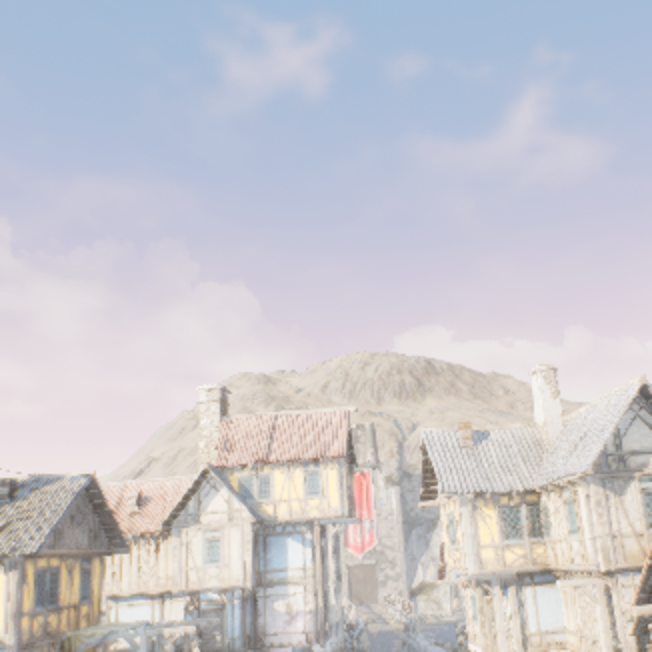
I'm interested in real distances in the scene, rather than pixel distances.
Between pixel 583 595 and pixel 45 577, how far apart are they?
19.1 m

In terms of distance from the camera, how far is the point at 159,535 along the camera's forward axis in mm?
32715

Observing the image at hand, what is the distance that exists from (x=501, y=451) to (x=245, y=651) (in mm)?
15624

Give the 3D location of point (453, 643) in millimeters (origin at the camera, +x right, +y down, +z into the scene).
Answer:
(6989, 17549, 32692)

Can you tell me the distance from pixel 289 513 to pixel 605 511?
54.9 feet

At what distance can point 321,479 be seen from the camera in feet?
104

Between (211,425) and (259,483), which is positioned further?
(211,425)

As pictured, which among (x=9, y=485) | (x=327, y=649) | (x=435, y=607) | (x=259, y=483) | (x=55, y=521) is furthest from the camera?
(x=435, y=607)

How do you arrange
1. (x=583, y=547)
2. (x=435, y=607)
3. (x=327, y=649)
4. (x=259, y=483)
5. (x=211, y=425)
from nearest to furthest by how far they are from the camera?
(x=583, y=547)
(x=327, y=649)
(x=259, y=483)
(x=211, y=425)
(x=435, y=607)

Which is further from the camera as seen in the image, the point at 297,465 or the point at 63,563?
the point at 297,465

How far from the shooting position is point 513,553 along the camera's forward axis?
2290 cm

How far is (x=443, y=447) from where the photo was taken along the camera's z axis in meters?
25.7

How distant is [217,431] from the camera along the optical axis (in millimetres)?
35329

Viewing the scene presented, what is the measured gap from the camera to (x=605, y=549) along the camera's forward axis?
18712 millimetres

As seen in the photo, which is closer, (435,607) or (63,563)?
(63,563)

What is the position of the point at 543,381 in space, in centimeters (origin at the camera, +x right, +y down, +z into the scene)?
(940, 257, 2657)

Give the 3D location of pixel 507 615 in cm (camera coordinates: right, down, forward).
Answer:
(753, 1212, 2467)

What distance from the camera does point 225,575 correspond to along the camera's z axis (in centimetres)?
3048

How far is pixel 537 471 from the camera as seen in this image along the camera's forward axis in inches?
958

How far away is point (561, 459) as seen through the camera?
2234 centimetres

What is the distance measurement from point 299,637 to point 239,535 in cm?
576

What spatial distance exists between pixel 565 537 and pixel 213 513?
17.7 metres

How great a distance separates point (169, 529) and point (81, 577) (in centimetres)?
713
